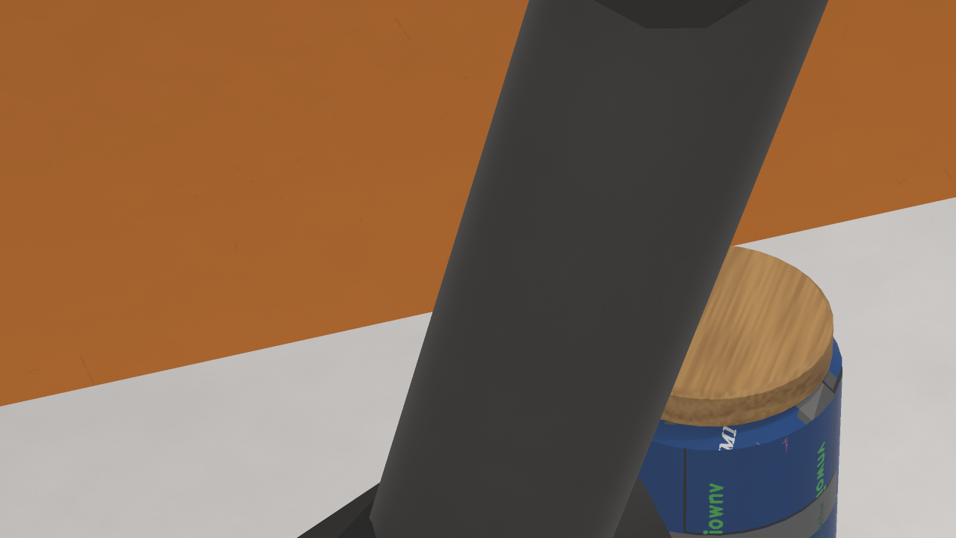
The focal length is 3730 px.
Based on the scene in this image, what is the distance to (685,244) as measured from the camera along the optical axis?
0.880 meters

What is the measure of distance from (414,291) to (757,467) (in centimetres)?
126.8

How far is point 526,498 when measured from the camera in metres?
0.956

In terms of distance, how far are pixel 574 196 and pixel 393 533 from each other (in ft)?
0.539

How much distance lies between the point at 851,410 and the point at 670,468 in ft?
0.691

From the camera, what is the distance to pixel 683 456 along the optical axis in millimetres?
1174

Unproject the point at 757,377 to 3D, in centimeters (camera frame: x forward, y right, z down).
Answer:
(116.7, 8.7, 3.4)

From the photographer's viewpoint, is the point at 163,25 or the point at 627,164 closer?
the point at 627,164

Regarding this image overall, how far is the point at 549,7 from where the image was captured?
0.843 meters

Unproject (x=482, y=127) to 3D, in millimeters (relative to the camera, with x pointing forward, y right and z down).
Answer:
(2579, 3, -98)

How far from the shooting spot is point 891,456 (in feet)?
4.441

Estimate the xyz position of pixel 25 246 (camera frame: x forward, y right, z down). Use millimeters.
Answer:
(2488, -302, -15)

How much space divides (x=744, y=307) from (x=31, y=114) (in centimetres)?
147.2

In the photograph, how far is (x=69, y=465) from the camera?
4.474 ft

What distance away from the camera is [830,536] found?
1.229 m

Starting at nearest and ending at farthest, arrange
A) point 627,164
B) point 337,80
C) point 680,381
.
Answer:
point 627,164
point 680,381
point 337,80

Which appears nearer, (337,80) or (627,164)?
(627,164)

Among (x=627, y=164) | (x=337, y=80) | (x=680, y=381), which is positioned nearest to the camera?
(x=627, y=164)

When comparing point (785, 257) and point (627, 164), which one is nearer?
point (627, 164)

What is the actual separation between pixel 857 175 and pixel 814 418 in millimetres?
1354

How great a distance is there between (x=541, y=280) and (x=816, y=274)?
55.8 centimetres

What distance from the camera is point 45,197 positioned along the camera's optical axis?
2.530 metres

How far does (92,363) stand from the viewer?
2.389 meters
